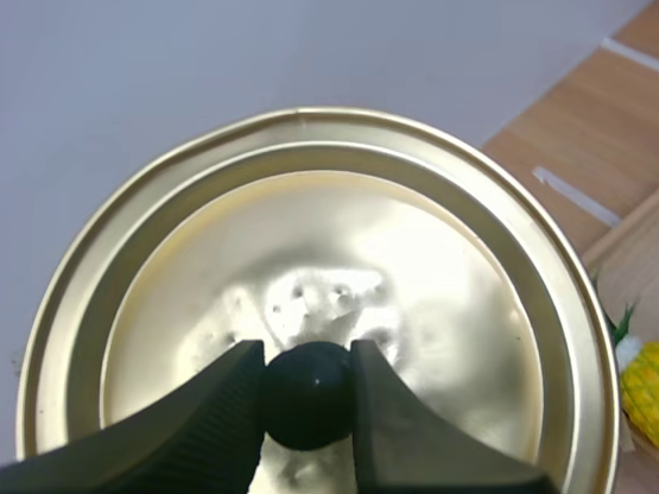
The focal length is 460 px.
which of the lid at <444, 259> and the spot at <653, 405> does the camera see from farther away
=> the spot at <653, 405>
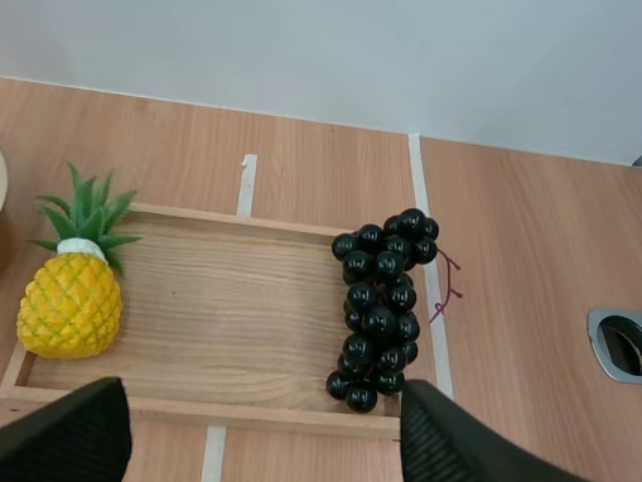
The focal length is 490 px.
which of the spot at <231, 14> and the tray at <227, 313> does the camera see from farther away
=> the spot at <231, 14>
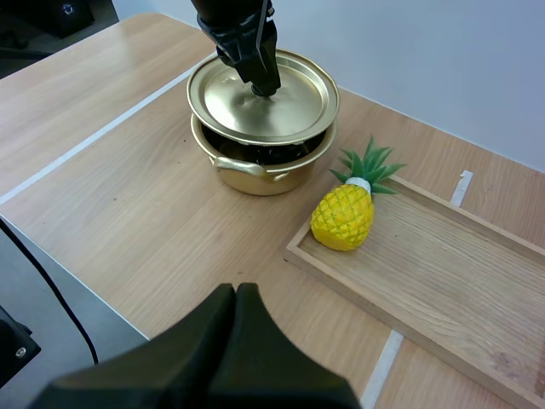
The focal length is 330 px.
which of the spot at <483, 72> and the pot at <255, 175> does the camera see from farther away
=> the spot at <483, 72>
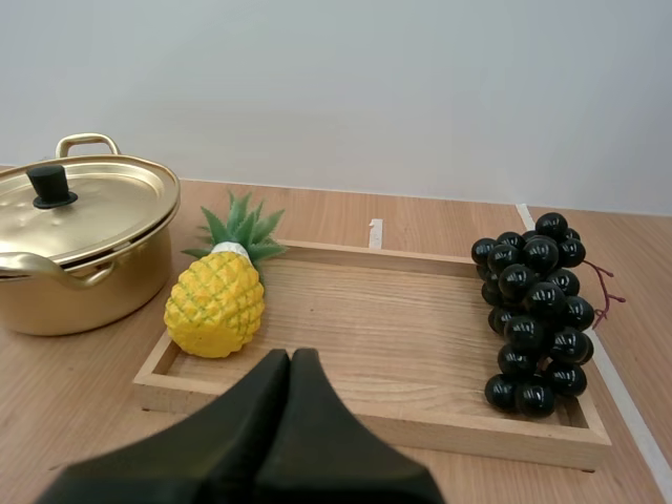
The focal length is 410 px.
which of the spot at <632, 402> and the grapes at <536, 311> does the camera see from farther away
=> the spot at <632, 402>
